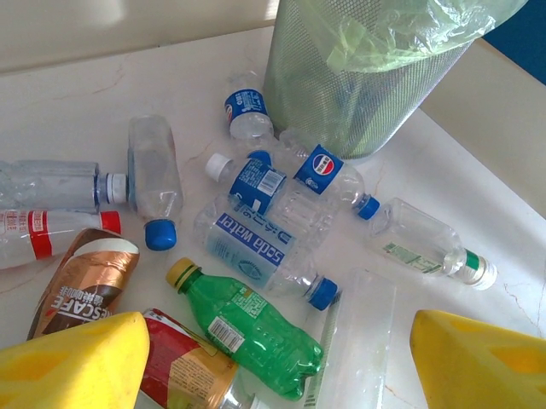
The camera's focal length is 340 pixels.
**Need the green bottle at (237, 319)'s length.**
15.6 cm.

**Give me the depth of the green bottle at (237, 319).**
28.4 cm.

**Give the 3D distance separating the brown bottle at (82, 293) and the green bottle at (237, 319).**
12.7 cm.

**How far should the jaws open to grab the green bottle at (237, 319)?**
5.5 cm.

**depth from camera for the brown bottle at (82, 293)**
26.8 cm.

